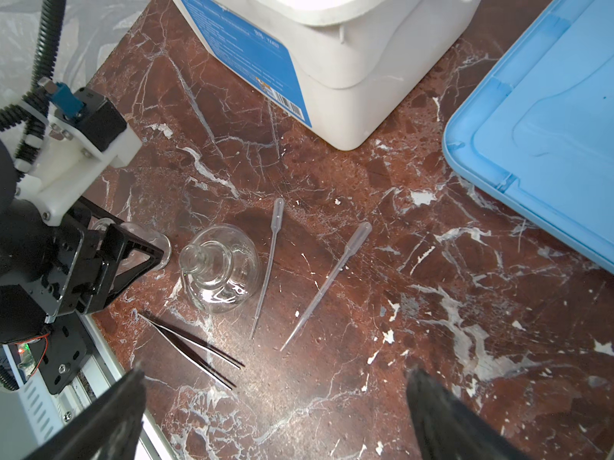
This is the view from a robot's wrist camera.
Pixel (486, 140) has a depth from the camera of 26 centimetres.
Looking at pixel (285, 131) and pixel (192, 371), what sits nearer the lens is pixel (192, 371).
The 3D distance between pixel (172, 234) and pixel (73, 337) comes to 17 centimetres.
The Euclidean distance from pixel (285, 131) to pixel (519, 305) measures 27 centimetres.
